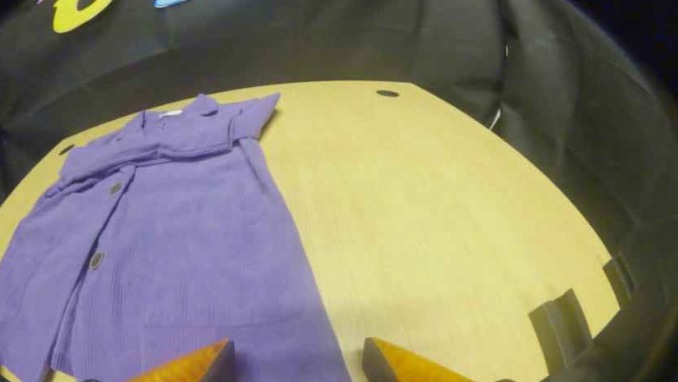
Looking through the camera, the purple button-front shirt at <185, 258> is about 7.3in away.
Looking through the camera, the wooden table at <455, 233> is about 9.1in away.
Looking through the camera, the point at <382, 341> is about 4.9in away.
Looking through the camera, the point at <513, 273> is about 7.7in away.
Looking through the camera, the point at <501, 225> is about 9.7in away.
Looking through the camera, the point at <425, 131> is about 16.8in away.
